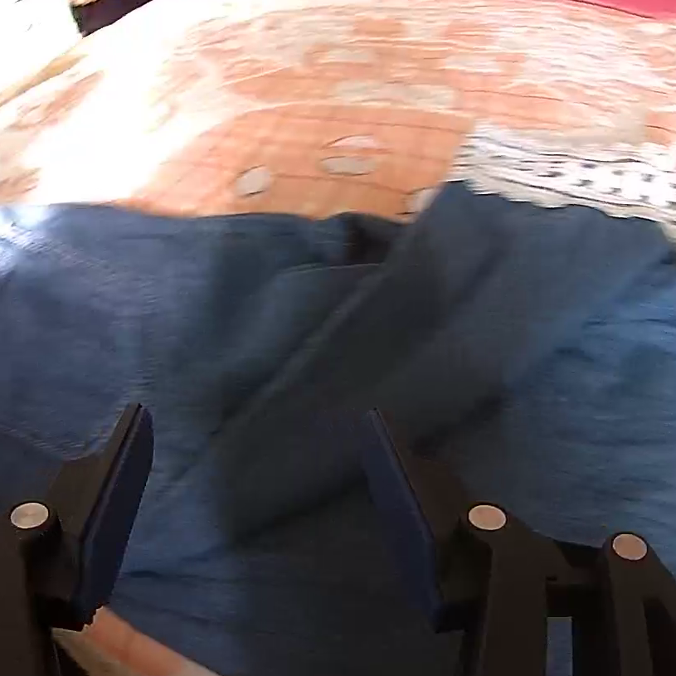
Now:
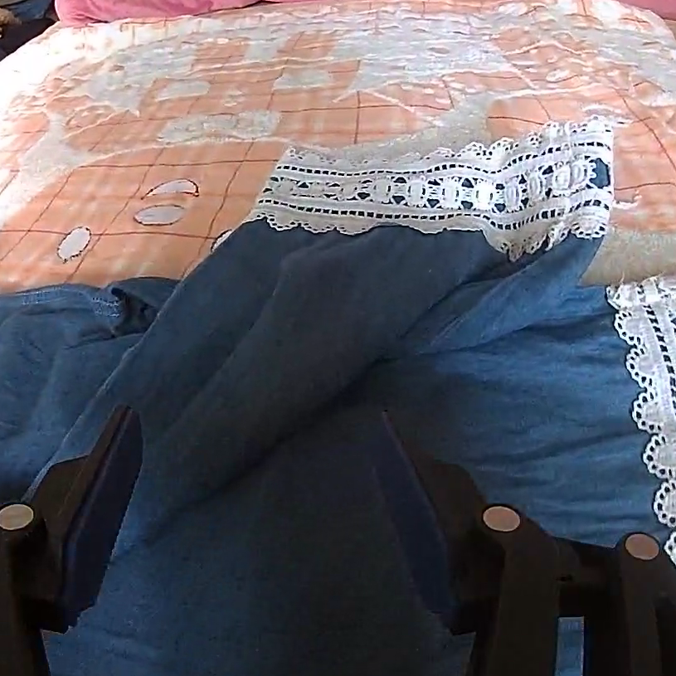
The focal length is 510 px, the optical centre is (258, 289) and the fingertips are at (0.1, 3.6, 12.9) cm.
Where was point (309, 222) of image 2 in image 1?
[506, 190]
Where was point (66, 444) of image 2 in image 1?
[293, 366]
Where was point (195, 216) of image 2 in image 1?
[386, 171]
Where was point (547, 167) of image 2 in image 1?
out of view
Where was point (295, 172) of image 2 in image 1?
[489, 143]
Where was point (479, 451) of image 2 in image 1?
[673, 411]
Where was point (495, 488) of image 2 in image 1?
out of view
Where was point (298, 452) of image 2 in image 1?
[527, 396]
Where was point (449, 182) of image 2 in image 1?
[630, 175]
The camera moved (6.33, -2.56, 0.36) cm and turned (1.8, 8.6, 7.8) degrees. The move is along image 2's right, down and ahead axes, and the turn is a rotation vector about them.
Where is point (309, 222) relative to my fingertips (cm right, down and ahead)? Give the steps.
Match in image 1: (506, 190)
Lens distortion: too large to triangulate
Depth by eye ≈ 27.2 cm
Right of the camera = (x - centre x) * depth / focal length = (309 - 258) * 27.2 / 510 = 2.7 cm
Down from the camera = (y - centre y) * depth / focal length = (222 - 289) * 27.2 / 510 = -3.6 cm
From the fingertips = (right, down, depth) - fingertips = (2.7, -3.6, 27.2) - (0.1, 3.6, 12.9) = (2.6, -7.2, 14.3) cm
Would the fingertips close on that exact spot? no
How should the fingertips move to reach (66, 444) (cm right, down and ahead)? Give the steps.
Match in image 1: (293, 366)
Lens distortion: too large to triangulate
Depth by eye ≈ 18.4 cm
Right of the camera ≈ -7.5 cm
Down from the camera ≈ 6.1 cm
From the fingertips = (right, down, depth) - fingertips = (-7.5, 6.1, 18.4) - (0.1, 3.6, 12.9) = (-7.6, 2.5, 5.5) cm
Would the fingertips close on that exact spot? no
